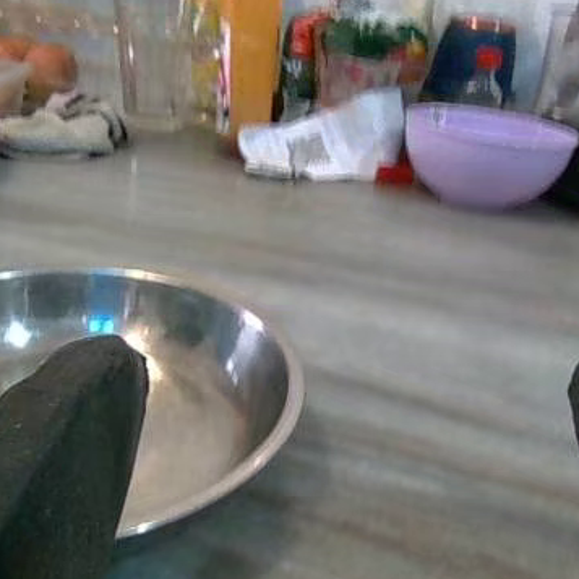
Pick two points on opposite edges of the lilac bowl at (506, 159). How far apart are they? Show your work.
Physical size ~ 12.0 cm
Edges: (407, 149), (565, 165)
Size in pixels = sqrt((565 - 407)**2 + (165 - 149)**2) = 159 px
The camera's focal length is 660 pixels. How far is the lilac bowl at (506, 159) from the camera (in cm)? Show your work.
Depth = focal length * physical size / size in pixels = 660 * 12.0 / 159 = 49.8 cm
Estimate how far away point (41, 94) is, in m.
0.686
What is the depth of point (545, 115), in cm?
59.7
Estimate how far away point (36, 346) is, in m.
0.254
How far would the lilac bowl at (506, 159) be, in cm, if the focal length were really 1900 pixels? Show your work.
Depth = focal length * physical size / size in pixels = 1900 * 12.0 / 159 = 143.4 cm
